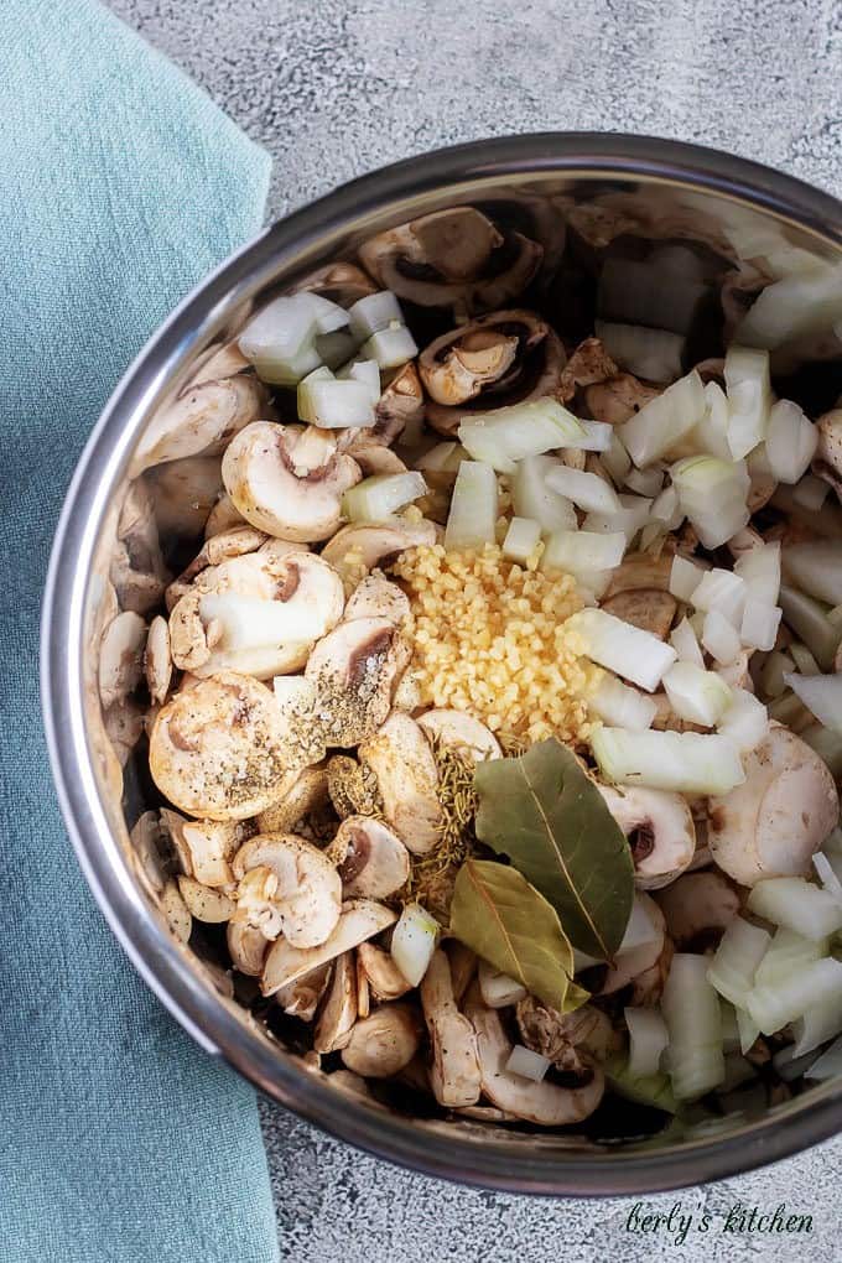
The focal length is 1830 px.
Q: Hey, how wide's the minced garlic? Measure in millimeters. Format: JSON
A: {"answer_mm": 51}
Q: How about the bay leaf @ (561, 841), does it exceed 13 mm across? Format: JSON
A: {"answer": true}
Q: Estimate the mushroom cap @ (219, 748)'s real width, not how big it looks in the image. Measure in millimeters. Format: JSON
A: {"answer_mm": 37}
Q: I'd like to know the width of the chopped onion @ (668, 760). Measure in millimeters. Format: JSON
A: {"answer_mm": 15}
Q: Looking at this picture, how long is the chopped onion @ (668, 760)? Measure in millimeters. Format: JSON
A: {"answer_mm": 39}
